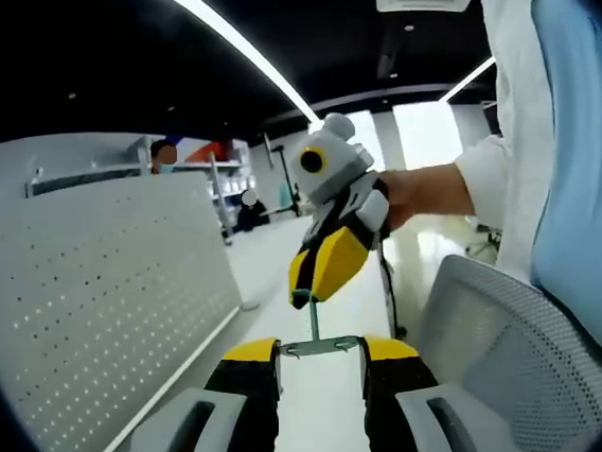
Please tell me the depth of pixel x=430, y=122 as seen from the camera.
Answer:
4.42 meters
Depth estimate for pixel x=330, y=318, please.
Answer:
0.43 meters
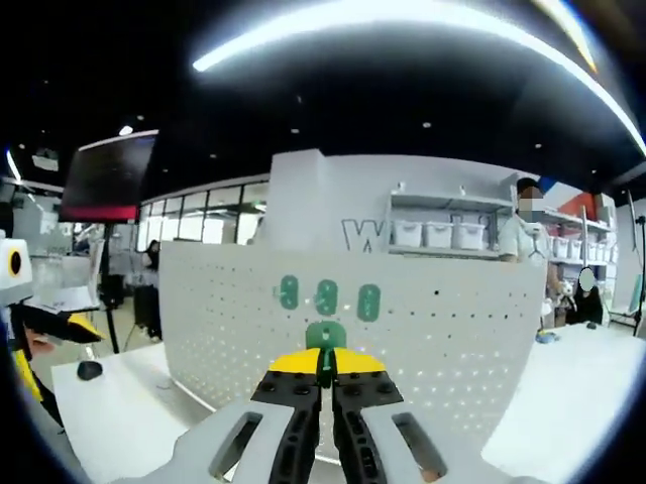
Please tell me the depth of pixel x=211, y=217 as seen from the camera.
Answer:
4.08 meters
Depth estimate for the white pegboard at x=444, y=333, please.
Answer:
0.21 meters
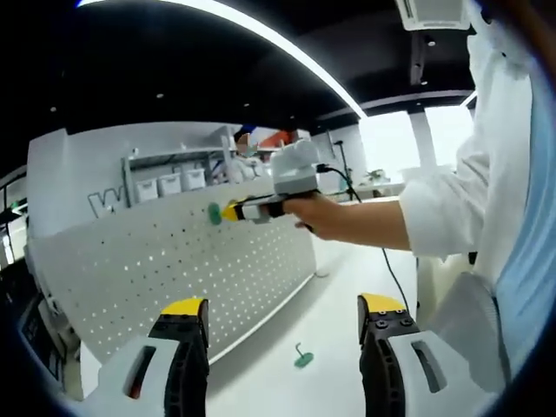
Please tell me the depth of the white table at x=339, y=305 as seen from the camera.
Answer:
0.45 meters
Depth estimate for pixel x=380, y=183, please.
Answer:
3.15 meters
